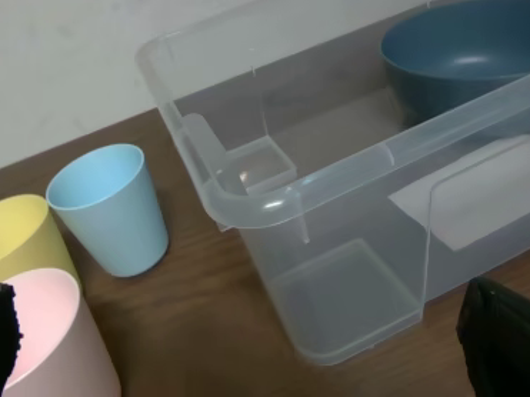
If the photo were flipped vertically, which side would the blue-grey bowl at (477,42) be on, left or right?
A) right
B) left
A

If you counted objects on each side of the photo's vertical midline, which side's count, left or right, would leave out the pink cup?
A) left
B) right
B

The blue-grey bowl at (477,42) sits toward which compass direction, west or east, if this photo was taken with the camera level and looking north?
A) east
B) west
A

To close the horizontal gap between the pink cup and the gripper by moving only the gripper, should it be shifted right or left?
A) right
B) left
B

